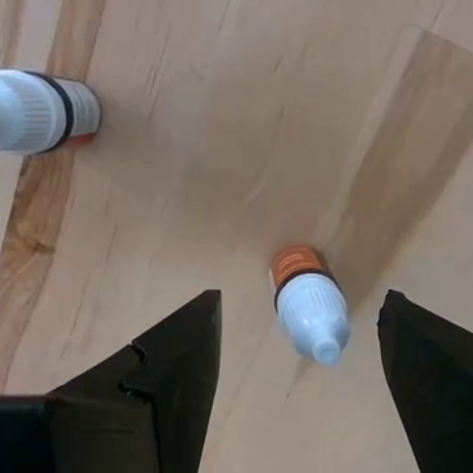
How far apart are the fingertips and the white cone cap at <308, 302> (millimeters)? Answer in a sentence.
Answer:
The Euclidean distance from the gripper fingertips to the white cone cap at <308, 302> is 5 mm.
